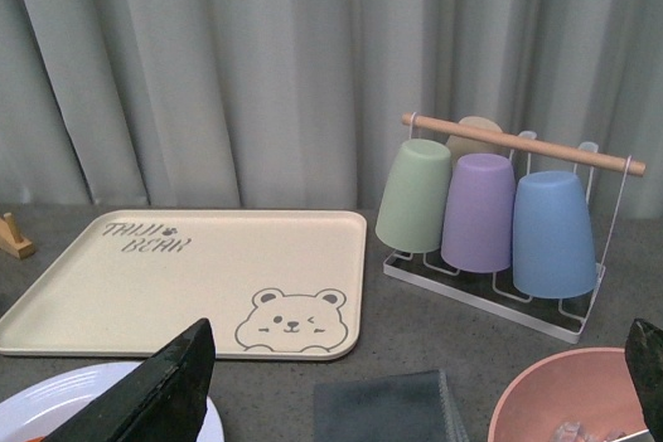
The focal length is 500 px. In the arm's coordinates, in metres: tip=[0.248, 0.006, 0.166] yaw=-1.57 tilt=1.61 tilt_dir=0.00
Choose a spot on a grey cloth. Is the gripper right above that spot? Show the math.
Grey cloth: at (393, 441)
Spot straight below the gripper: below the picture
Offset right in the picture ≈ 0.002 m
Offset up in the picture ≈ 0.195 m
Picture right, in the arm's axes = (cos(yaw), sin(yaw)) = (cos(-1.57), sin(-1.57)) = (0.001, -1.000)
Picture up, in the arm's axes = (-sin(yaw), cos(yaw)) = (1.000, 0.001)
Move = offset right × picture right + offset up × picture up = 0.002 × (0.001, -1.000) + 0.195 × (1.000, 0.001) = (0.195, -0.002) m
New position = tip + move = (0.248, 0.006) + (0.195, -0.002) = (0.443, 0.004) m
Distance to move = √(0.195² + (-0.002)²) = 0.195 m
Lined up (within 0.02 m)? 0.195 ≥ 0.02, so no
